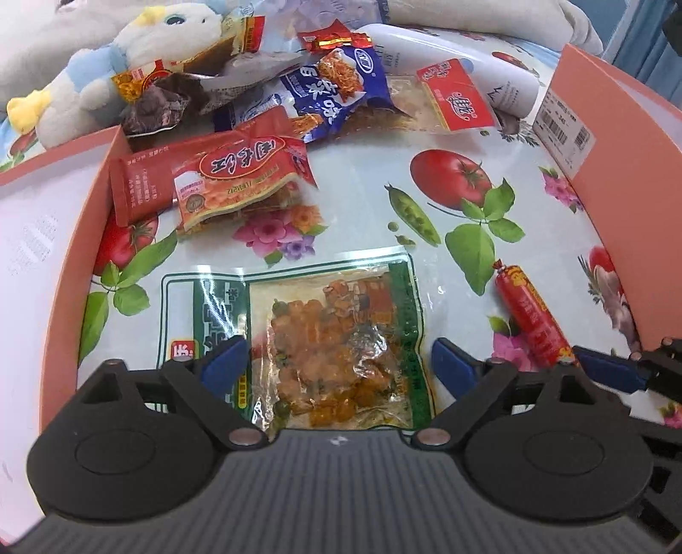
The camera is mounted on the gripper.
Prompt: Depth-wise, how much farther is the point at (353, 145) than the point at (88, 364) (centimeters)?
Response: 10.4 cm behind.

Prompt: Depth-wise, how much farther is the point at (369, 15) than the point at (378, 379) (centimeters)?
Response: 14.3 cm behind.

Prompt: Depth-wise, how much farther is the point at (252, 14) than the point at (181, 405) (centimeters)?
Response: 18.9 cm behind.

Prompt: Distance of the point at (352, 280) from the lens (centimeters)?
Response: Depth: 17.8 cm.

